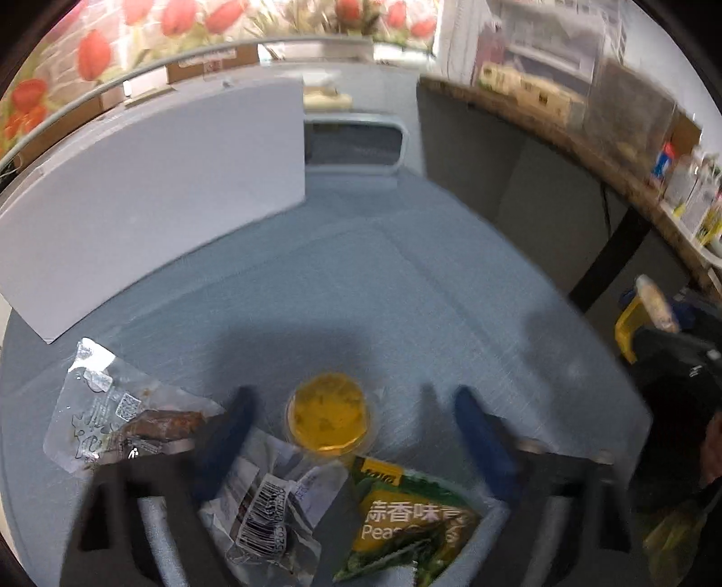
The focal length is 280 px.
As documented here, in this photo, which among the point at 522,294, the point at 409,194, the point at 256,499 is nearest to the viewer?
the point at 256,499

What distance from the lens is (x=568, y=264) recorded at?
93.5 centimetres

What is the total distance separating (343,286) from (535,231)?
4.000 feet

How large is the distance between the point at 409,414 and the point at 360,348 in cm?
4.6

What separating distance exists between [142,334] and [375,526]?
0.17 meters

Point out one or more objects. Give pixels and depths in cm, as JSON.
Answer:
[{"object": "small yellow jelly cup", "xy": [328, 416], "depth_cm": 11.7}, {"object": "barcode", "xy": [266, 514], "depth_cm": 9.1}]

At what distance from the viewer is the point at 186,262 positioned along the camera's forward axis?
0.19 meters

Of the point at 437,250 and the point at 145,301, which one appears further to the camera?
the point at 437,250

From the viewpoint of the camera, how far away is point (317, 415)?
4.60 inches

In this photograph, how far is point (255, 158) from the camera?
17.6cm

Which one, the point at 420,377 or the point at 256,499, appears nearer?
the point at 256,499

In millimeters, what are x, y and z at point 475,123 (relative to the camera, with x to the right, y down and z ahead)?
(374, -586, 658)

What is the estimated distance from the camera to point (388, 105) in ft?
1.64

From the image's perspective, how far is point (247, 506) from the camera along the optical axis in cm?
9.1

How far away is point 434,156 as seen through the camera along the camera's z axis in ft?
2.28

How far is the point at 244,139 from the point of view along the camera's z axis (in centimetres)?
15.8

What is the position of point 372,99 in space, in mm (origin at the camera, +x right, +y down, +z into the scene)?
(35, -459, 468)

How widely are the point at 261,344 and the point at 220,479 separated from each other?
91 millimetres
